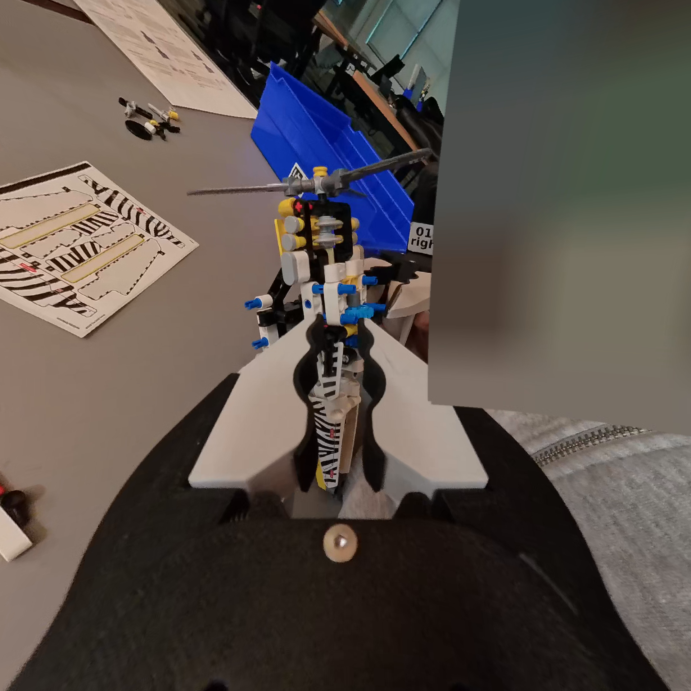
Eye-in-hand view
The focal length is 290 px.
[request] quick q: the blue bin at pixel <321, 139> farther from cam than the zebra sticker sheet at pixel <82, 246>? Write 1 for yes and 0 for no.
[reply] 1
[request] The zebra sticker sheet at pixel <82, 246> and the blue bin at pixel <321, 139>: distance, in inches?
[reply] Approximately 12.7in
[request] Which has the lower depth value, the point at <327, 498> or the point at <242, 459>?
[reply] The point at <242, 459>
